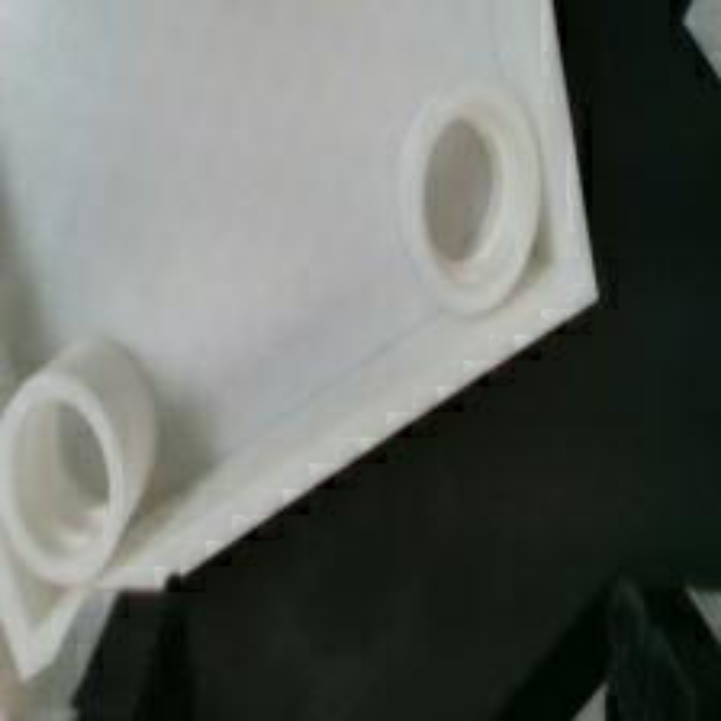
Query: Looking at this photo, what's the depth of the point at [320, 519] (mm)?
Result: 169 mm
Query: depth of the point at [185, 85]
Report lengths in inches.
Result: 6.0 in
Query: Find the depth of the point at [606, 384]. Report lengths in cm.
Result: 16.6 cm
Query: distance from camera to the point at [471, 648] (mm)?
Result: 177 mm
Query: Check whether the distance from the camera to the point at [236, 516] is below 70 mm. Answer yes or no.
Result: No
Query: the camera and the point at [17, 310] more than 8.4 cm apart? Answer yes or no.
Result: Yes
